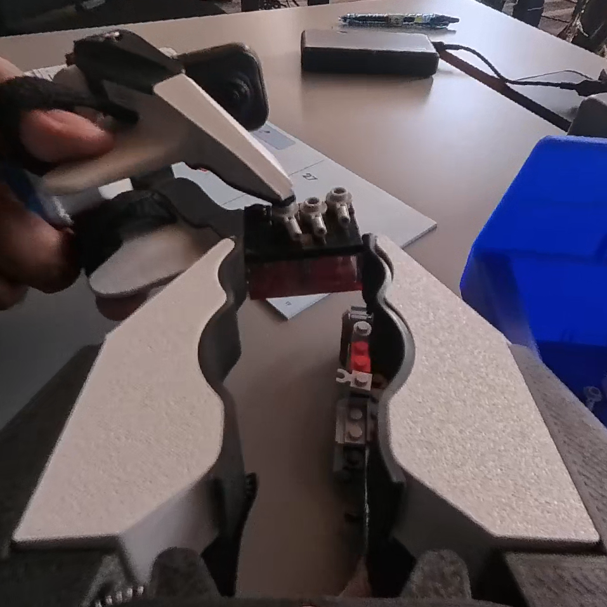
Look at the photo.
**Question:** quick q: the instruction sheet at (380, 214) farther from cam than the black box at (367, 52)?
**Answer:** No.

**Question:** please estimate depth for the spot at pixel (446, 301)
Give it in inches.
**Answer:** Estimated at 4.2 in.

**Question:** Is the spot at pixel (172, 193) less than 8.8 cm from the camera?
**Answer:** No.

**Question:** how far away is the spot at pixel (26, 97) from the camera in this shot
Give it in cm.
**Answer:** Maybe 16.2 cm.

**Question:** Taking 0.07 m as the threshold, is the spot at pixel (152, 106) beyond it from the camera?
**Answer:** Yes.

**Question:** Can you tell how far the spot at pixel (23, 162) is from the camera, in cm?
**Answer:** It's roughly 17.1 cm from the lens.

